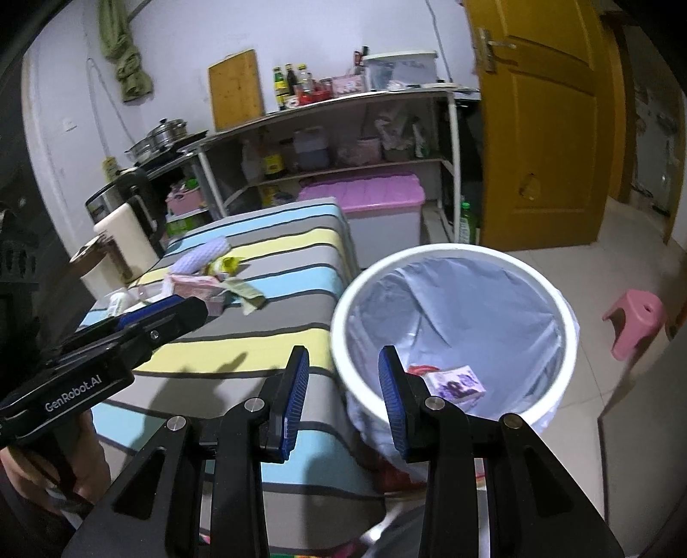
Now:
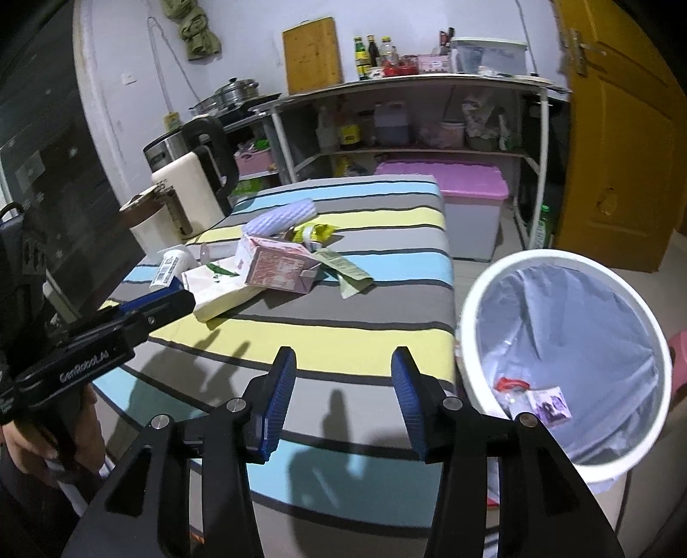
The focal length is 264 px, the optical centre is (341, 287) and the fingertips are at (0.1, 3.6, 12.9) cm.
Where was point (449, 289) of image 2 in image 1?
[329, 295]
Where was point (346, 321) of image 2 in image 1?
[247, 332]
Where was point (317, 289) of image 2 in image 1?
[227, 311]
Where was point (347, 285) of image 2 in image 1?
[247, 304]
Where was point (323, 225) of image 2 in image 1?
[230, 258]
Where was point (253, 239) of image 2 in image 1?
[173, 277]
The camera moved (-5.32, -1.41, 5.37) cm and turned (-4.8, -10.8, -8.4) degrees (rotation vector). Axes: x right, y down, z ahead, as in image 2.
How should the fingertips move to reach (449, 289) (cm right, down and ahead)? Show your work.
Match in image 1: (329, 295)
Lens distortion: too large to triangulate
Depth by eye ~ 21.2 cm
Right of the camera ~ 9.2 cm
Down from the camera ~ 0.2 cm
From the fingertips = (right, down, depth) - fingertips = (9.2, 0.2, 21.2) - (0.1, 3.6, 12.9) = (9.1, -3.4, 8.3) cm
Between the fingers? no
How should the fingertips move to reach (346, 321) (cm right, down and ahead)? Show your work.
Match in image 1: (247, 332)
Lens distortion: too large to triangulate
Depth by eye ~ 20.8 cm
Right of the camera = (x - centre x) * depth / focal length = (346 - 341) * 20.8 / 264 = 0.4 cm
Down from the camera = (y - centre y) * depth / focal length = (321 - 287) * 20.8 / 264 = 2.7 cm
From the fingertips = (right, down, depth) - fingertips = (0.4, 2.7, 20.8) - (0.1, 3.6, 12.9) = (0.3, -0.9, 7.9) cm
Between the fingers? no
